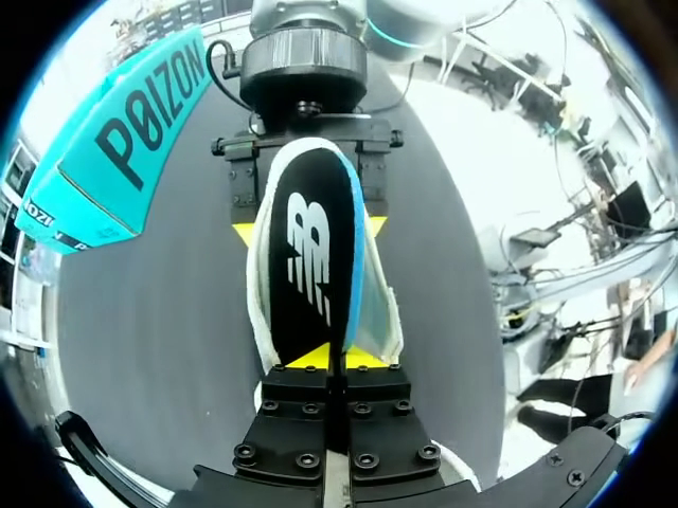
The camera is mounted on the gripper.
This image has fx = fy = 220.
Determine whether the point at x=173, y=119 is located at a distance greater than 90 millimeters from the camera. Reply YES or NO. YES.
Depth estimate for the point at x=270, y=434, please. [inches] 2.2
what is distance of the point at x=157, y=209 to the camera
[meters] 0.207
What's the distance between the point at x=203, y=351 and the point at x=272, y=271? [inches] 5.0
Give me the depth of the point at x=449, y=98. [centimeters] 167.3
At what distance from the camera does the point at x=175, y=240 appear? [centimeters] 19.8
